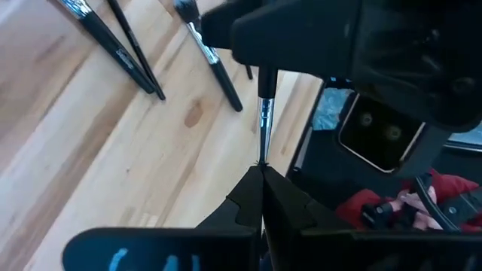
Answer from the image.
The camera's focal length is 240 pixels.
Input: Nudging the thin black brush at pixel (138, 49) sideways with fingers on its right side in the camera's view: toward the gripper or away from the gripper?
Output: away from the gripper
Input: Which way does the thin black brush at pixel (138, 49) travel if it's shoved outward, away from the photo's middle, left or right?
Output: left
